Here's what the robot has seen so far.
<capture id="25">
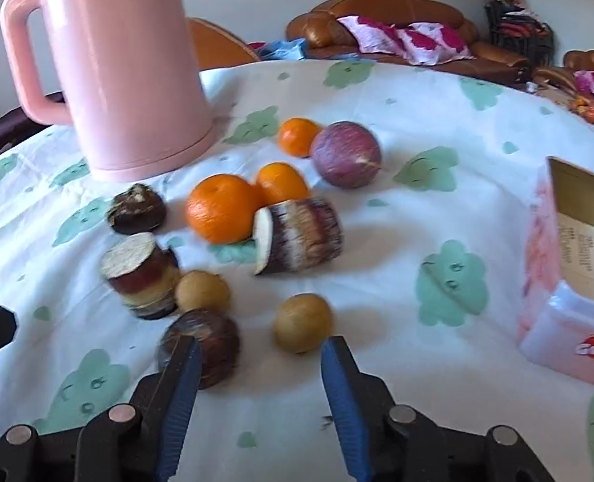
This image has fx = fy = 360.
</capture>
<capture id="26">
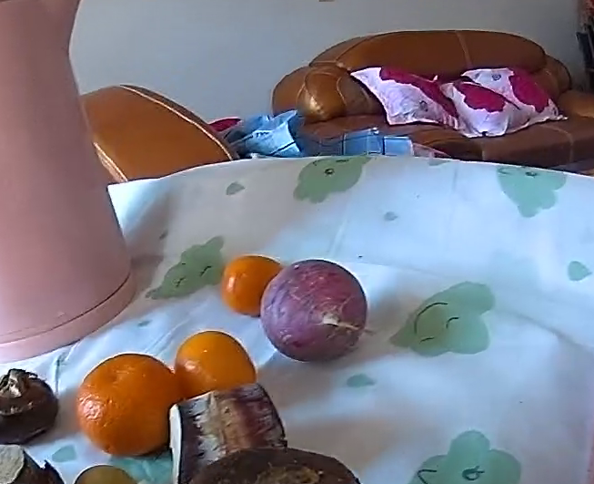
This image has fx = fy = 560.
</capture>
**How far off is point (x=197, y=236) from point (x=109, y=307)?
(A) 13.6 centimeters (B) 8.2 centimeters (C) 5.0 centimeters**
B

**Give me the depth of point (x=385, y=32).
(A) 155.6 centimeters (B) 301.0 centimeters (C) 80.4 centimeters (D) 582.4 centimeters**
B

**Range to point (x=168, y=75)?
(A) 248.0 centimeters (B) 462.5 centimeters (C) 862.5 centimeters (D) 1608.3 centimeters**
A

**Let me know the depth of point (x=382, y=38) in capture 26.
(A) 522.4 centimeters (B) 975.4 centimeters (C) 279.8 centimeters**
C

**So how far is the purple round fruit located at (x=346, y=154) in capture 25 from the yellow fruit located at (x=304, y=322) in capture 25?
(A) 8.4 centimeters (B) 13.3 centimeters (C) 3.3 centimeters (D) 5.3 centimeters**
B

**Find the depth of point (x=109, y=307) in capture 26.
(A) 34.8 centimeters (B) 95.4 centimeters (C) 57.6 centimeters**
A

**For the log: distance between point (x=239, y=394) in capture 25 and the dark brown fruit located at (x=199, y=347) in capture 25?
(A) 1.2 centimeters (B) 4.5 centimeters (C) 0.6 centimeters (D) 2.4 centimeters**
B

